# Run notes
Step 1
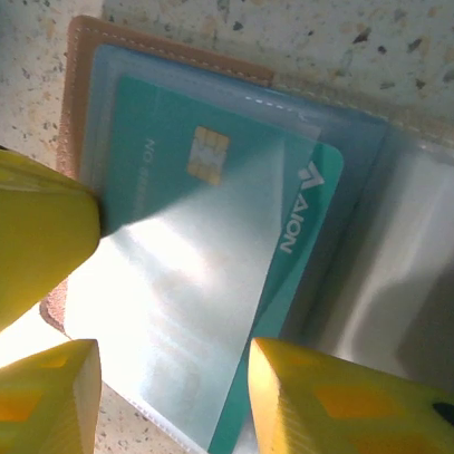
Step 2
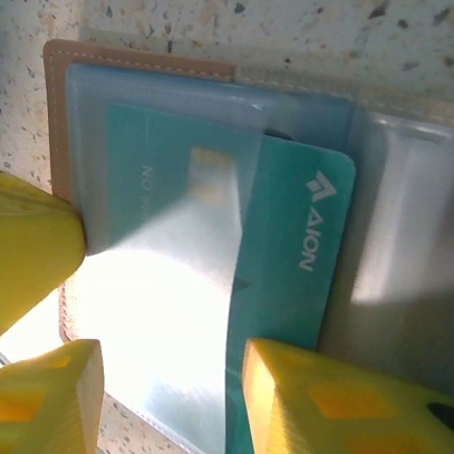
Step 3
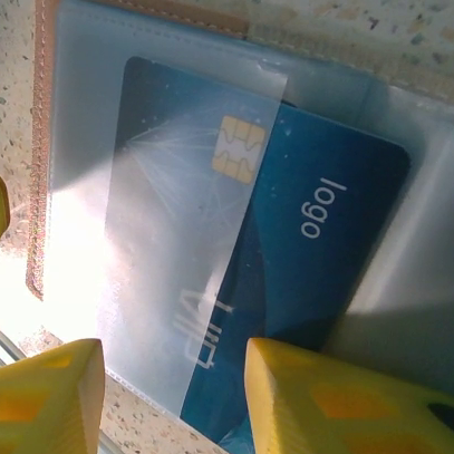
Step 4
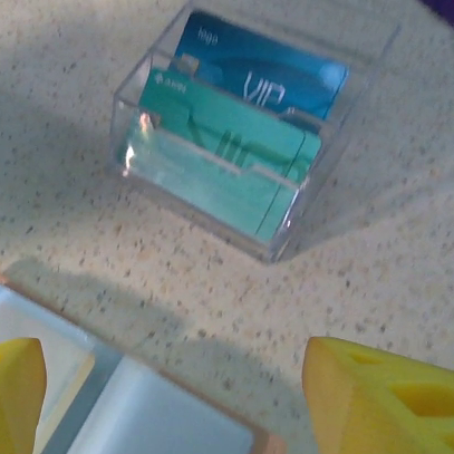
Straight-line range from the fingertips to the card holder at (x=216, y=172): 0.13 m.
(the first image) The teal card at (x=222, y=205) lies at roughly 0.09 m from the camera.
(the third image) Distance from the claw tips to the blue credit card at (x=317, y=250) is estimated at 0.04 m.
